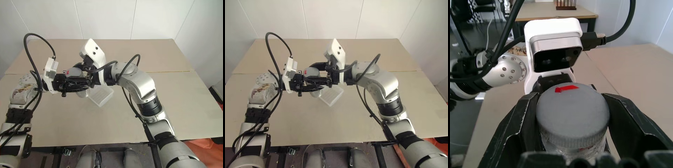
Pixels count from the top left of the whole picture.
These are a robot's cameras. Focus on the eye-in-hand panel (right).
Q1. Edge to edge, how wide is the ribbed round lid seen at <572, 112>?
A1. approx. 4.4 cm

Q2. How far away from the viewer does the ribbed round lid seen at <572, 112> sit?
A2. approx. 8.3 cm

